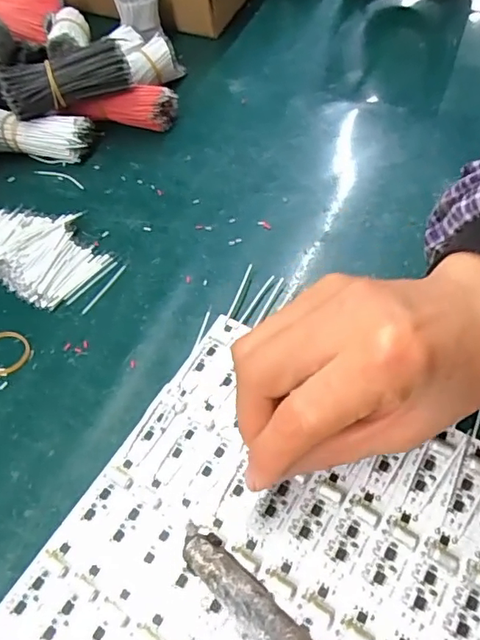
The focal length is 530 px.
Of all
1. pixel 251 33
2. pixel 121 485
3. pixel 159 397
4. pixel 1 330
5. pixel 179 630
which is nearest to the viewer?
pixel 179 630

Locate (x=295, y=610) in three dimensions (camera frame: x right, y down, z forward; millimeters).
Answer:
(23, 123, 221)

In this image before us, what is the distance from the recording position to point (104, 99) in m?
0.396

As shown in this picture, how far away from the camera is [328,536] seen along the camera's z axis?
0.237 metres

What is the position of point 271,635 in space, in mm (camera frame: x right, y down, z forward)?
(9, 89, 148)

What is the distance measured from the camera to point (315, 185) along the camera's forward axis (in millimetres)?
370

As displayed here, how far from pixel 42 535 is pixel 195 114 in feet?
1.063

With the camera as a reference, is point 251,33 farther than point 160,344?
Yes

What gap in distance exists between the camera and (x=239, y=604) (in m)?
0.161

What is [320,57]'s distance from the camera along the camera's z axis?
1.517 ft

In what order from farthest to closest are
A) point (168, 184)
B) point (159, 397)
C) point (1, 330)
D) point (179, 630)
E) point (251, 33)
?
point (251, 33)
point (168, 184)
point (1, 330)
point (159, 397)
point (179, 630)

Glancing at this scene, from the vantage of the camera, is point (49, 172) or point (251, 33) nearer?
point (49, 172)

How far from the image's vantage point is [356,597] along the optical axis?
222 millimetres

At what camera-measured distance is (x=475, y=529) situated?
0.235 meters

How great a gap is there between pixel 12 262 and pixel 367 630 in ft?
0.922

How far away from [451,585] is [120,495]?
0.499 ft

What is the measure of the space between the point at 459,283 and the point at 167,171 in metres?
0.239

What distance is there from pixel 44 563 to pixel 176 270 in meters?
0.180

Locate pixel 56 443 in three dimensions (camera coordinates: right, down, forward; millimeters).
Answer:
(-95, 64, 271)

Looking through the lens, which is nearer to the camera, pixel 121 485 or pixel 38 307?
pixel 121 485

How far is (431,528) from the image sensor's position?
0.775 ft

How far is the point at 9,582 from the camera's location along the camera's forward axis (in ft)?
0.762

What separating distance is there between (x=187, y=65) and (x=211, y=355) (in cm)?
29.4
